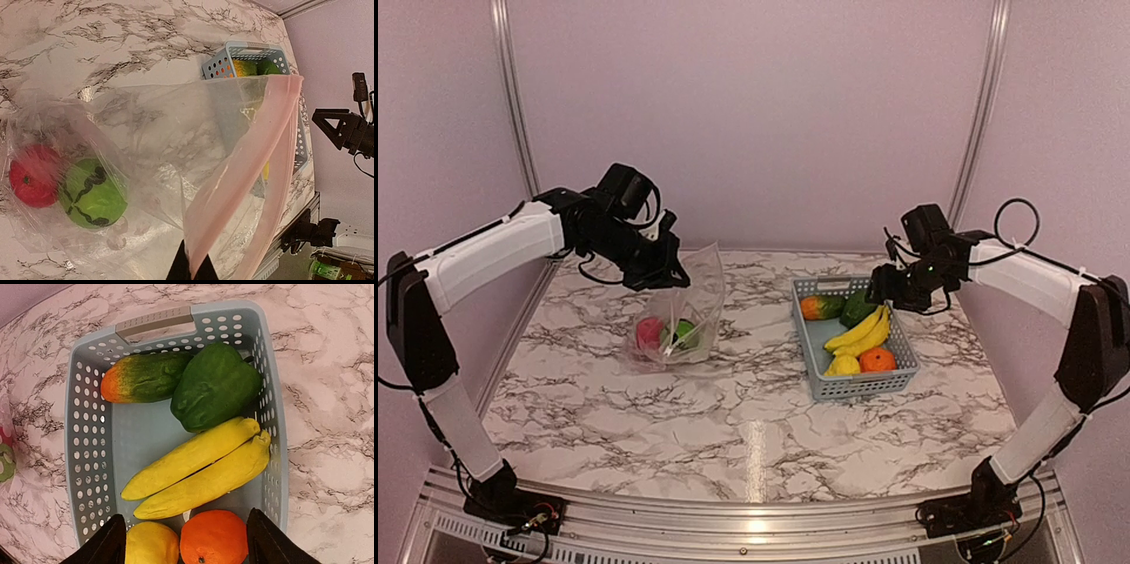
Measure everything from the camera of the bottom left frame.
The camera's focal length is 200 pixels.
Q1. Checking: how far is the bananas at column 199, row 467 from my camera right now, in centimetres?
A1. 20.7cm

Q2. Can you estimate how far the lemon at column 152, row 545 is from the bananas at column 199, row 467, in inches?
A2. 3.7in

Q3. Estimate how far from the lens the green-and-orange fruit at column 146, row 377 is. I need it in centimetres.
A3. 20.3cm

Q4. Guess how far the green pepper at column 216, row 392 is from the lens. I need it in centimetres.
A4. 17.0cm

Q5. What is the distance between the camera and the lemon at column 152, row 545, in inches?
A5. 6.9in

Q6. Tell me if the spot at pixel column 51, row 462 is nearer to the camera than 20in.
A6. Yes

